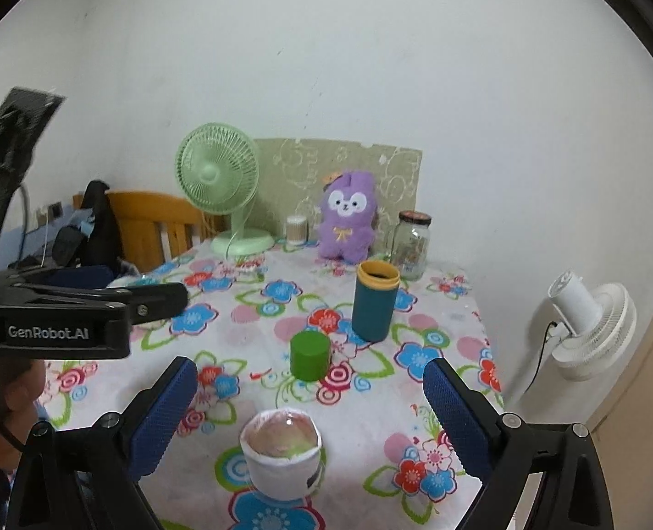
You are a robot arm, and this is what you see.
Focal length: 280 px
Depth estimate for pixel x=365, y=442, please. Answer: 9.9 inches
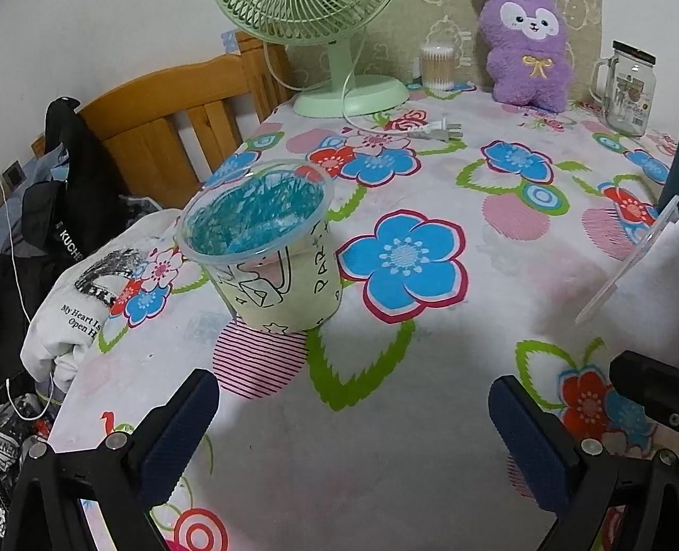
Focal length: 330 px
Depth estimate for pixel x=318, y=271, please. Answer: 6.0 inches
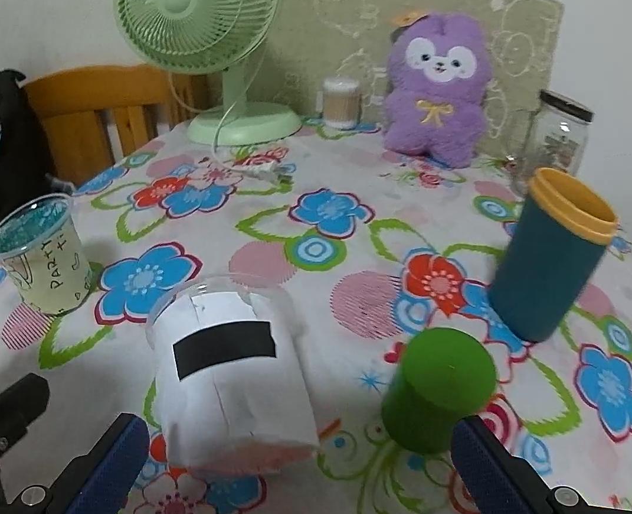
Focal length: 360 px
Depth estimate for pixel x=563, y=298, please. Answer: 7.8 inches
